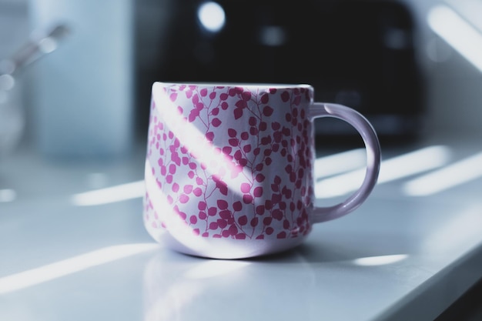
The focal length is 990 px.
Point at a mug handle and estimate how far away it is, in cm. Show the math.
Pixel: (370, 158)
Endpoints: (349, 107), (349, 212)
Size in the image = 212 - 107 = 105 px
Actual size ≈ 5.5 cm
Distance from the camera = focal length × actual size / size in the image = 990 × 5.5 / 105 = 51.9 cm
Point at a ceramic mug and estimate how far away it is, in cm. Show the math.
Pixel: (240, 168)
Endpoints: (145, 179), (379, 149)
Size in the image = √((379 - 145)² + (179 - 149)²) = 236 px
Actual size ≈ 11.8 cm
Distance from the camera = focal length × actual size / size in the image = 990 × 11.8 / 236 = 49.5 cm
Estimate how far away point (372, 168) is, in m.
0.514
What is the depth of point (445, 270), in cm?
49.1
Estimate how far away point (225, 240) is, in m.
0.494
